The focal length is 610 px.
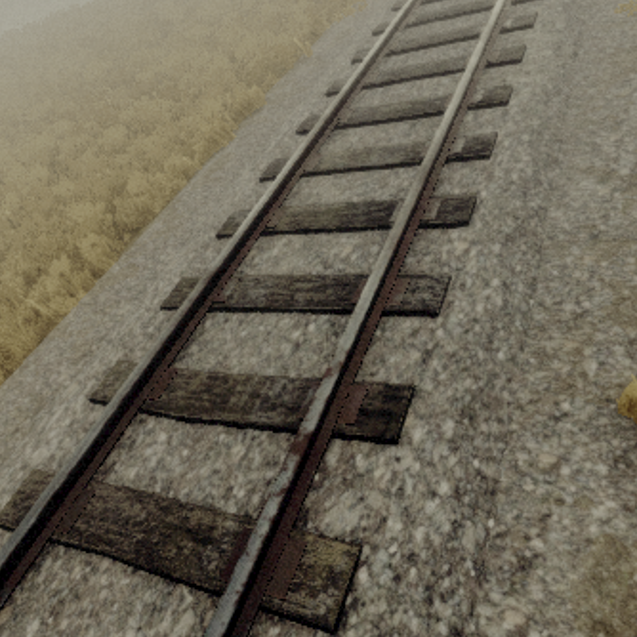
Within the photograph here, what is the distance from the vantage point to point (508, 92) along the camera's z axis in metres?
7.46

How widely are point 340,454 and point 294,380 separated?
0.75 m

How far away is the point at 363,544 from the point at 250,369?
5.79 ft

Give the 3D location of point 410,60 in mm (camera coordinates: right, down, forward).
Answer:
(1211, -3645, 9407)

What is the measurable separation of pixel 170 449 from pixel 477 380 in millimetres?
2102

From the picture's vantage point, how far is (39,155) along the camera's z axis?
36.3 ft

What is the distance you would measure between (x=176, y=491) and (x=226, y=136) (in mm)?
6735

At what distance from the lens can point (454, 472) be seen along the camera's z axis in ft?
12.0

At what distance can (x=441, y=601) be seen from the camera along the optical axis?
121 inches

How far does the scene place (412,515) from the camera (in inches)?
134

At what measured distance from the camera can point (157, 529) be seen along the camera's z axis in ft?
11.6

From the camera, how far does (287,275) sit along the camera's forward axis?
5.50 meters

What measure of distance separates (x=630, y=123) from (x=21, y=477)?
21.2 feet

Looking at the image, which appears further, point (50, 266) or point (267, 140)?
point (267, 140)

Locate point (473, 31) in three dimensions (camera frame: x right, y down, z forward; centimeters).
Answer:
(206, -398, 946)

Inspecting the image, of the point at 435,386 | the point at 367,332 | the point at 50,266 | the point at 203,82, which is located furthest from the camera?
the point at 203,82

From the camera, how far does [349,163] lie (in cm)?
704

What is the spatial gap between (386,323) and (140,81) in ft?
36.4

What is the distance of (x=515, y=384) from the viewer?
13.9 feet

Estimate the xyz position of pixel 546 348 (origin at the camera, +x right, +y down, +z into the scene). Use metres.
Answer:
(1.48, 0.22, 4.45)

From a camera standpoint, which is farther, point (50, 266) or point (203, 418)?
point (50, 266)

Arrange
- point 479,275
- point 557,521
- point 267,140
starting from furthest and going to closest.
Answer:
point 267,140
point 479,275
point 557,521

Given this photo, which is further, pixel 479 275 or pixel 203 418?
pixel 479 275
